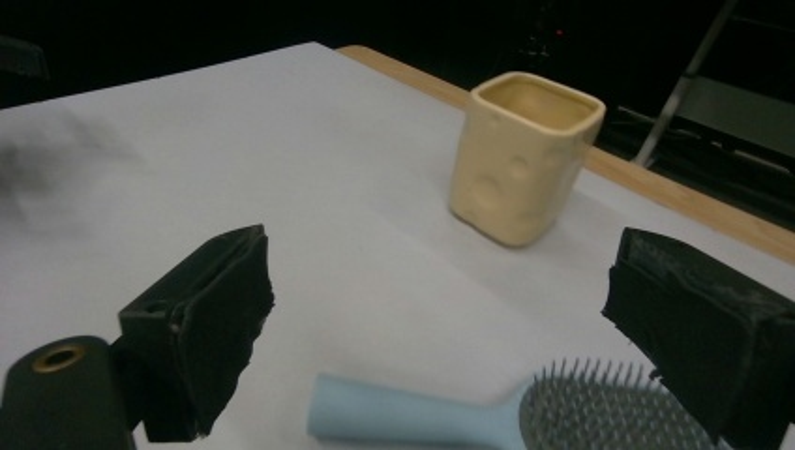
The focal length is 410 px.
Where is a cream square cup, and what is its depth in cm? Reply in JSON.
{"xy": [520, 156], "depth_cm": 28.0}
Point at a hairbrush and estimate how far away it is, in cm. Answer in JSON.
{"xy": [486, 417], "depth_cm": 21.5}
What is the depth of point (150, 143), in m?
0.41
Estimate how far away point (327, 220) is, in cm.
34.3
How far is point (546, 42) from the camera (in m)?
1.72
